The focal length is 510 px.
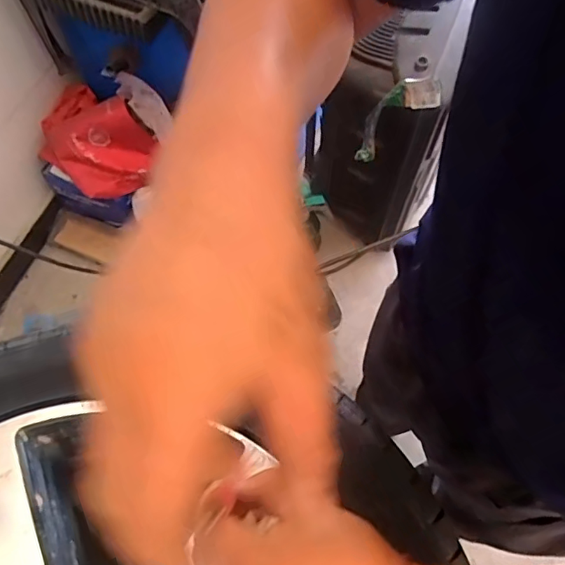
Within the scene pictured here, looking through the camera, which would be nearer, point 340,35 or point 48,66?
point 340,35

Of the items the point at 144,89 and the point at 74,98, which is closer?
the point at 144,89

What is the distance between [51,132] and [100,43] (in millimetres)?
273

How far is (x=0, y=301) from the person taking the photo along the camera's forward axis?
1.439 metres

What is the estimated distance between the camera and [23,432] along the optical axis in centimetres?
46.0

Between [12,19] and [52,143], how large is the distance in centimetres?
32.5

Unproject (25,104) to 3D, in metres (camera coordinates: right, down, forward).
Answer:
(-0.681, -0.472, 1.339)

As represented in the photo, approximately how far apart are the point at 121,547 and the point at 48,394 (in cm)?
28.5

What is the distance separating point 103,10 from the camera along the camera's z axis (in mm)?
996

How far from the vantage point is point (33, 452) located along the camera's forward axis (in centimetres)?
46.3

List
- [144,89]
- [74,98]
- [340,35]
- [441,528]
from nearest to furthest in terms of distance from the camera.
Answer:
[340,35]
[441,528]
[144,89]
[74,98]

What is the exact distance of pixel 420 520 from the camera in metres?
0.422

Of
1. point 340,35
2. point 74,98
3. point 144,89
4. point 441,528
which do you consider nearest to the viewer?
point 340,35

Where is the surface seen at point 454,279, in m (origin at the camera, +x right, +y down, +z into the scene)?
(0.128, -0.002, 0.376)

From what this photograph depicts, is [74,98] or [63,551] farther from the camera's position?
[74,98]

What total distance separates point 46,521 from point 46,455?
0.061m

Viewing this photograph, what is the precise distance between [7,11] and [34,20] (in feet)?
0.216

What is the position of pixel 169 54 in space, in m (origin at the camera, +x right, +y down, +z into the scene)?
(-0.252, -0.509, 1.130)

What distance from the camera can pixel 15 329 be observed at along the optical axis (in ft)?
4.863

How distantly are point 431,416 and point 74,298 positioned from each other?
1241mm

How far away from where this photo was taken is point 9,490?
17.17 inches

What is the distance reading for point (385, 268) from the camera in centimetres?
153.3

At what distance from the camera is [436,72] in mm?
1003
